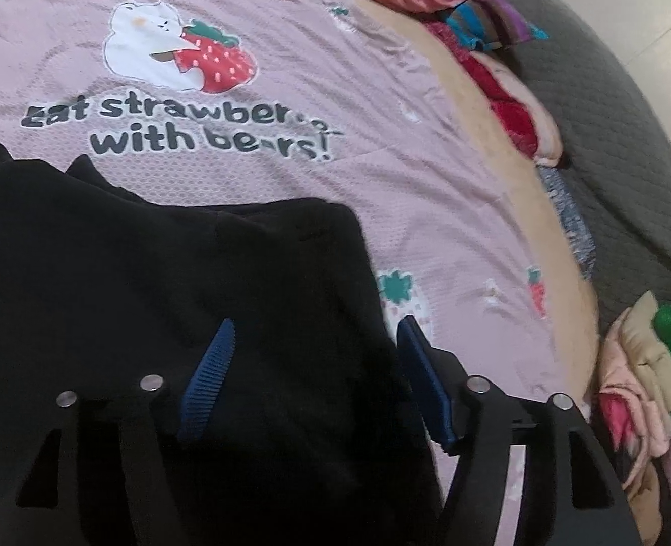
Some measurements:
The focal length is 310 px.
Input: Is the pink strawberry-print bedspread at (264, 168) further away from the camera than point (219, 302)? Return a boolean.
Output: True
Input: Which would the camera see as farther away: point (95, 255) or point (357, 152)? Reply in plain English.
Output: Between point (95, 255) and point (357, 152), the more distant from the lens is point (357, 152).
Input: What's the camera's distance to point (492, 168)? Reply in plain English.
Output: Measured from the camera, point (492, 168) is 50.1 centimeters away.
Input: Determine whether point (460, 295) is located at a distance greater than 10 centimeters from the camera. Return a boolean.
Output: True
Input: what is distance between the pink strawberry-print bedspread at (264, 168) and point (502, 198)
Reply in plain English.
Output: From the pink strawberry-print bedspread at (264, 168) to point (502, 198) it is 34.2 centimeters.
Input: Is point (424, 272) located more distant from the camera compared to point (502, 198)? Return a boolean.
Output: False
